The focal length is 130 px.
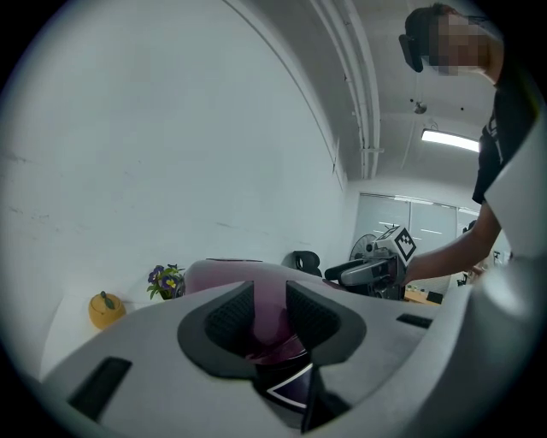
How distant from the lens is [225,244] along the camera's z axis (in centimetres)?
49.4

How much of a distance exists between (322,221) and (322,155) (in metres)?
0.735

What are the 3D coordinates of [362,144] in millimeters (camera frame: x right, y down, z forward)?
(1443, -1195, 1635)

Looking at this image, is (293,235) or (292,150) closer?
(292,150)

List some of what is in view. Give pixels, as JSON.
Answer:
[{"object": "lid", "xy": [235, 278]}]

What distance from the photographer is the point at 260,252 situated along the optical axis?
0.668m

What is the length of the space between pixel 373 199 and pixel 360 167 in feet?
2.588

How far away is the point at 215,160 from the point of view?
413 mm

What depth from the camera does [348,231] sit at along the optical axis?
243.0 centimetres

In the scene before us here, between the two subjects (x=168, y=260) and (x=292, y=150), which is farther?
(x=292, y=150)

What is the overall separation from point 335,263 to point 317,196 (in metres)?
1.853

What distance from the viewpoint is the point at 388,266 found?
0.185 metres

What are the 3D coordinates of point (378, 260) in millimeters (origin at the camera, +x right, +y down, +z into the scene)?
(206, 81, 203)

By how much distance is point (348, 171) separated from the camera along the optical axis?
2.641 meters

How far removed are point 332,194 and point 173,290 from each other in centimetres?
189.4

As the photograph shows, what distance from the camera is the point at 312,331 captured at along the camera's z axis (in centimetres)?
7.2

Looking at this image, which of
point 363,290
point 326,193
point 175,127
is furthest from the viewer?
point 326,193

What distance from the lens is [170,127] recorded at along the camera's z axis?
27.2 cm
